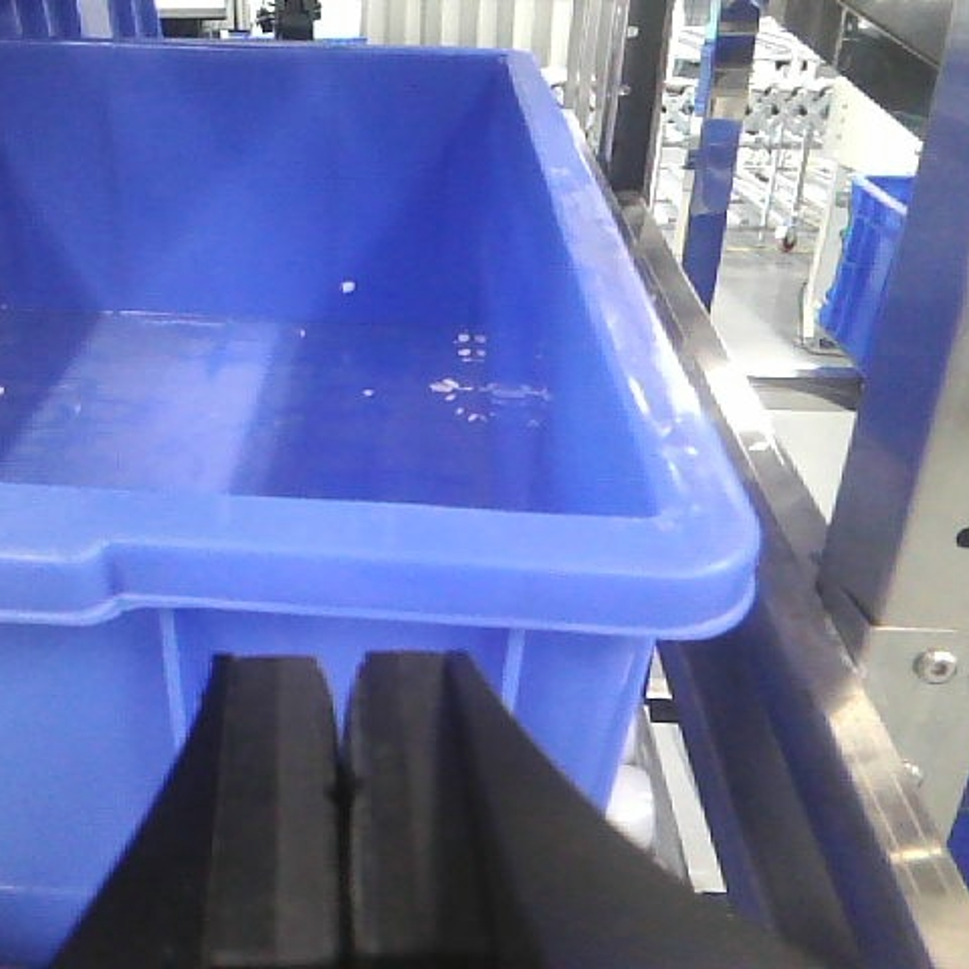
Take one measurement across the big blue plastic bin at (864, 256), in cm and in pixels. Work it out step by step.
Real span ≈ 16.3 cm
Edges: (842, 346), (885, 176)
Span in the image = √((885 − 842)² + (346 − 176)²) = 175 px
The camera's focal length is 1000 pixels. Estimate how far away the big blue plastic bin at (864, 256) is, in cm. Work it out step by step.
Depth = focal length × real span ÷ span in the image = 1000 × 16.3 ÷ 175 = 93.1 cm
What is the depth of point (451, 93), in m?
0.566
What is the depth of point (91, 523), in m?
0.183
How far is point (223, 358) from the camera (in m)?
0.593
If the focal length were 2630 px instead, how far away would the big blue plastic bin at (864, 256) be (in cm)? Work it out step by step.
Depth = focal length × real span ÷ span in the image = 2630 × 16.3 ÷ 175 = 245.0 cm
